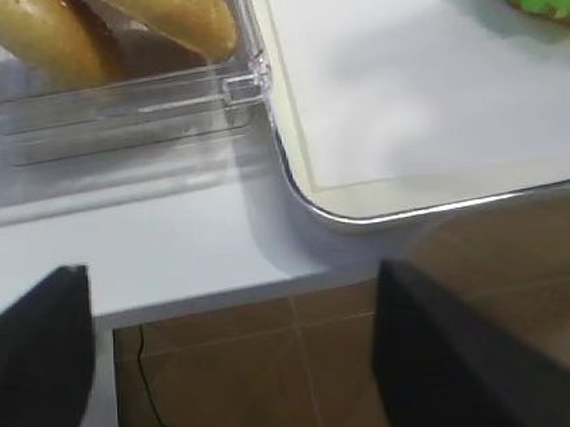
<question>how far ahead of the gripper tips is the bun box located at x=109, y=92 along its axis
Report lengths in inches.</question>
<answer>6.9 in more.</answer>
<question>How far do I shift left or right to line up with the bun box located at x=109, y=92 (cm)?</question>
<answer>4.9 cm to the left, approximately.</answer>
